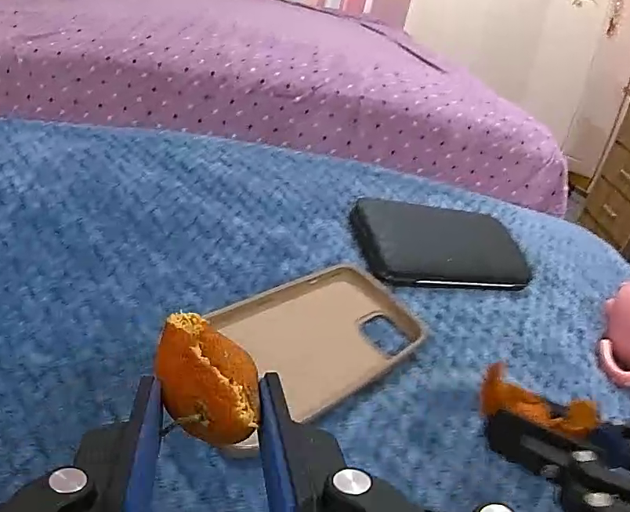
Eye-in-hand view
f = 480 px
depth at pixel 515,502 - 8.2 inches
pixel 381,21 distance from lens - 93.4 inches
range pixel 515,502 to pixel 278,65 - 34.4 inches
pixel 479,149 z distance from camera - 39.6 inches
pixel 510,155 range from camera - 40.3 inches
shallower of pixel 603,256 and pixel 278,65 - pixel 603,256
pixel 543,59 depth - 89.9 inches
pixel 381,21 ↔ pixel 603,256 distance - 89.4 inches
